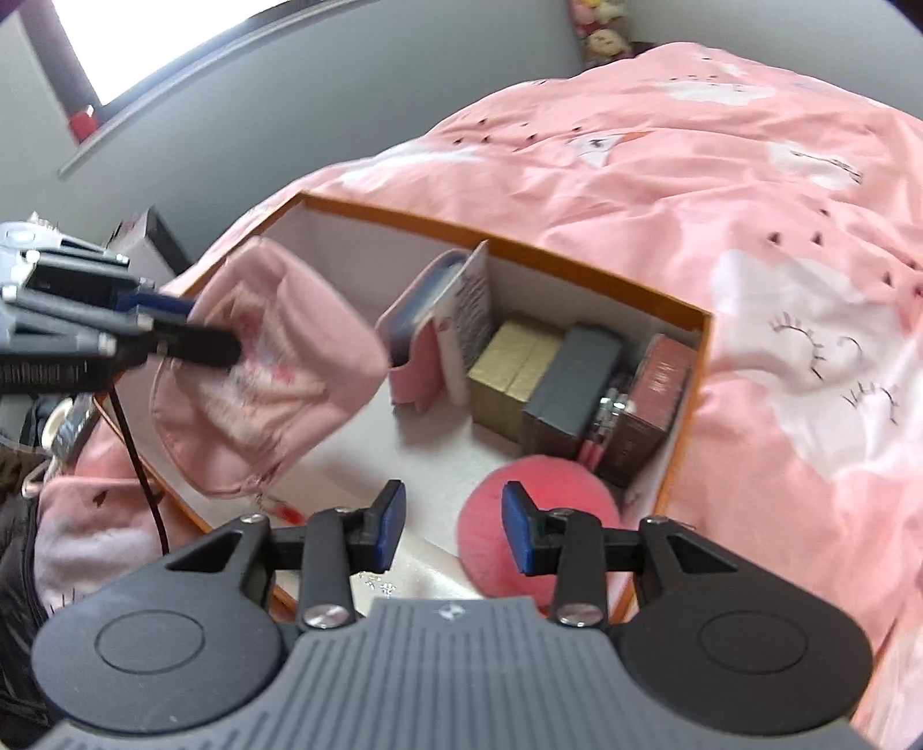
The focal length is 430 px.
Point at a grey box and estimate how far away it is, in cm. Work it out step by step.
Pixel: (577, 381)
Opposite edges: (540, 379), (598, 407)
Apparent size = sqrt((598 - 540)^2 + (407 - 379)^2) = 64 px
Actual size: about 3.7 cm
Depth = focal length * actual size / apparent size = 430 * 3.7 / 64 = 24.9 cm
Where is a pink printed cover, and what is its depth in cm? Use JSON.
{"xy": [750, 202], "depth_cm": 31.0}
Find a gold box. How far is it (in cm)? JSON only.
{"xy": [514, 375], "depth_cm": 26.8}
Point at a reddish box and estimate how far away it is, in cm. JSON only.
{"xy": [658, 398], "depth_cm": 21.2}
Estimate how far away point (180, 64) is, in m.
0.830
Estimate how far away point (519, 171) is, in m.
0.473
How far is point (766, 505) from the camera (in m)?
0.206
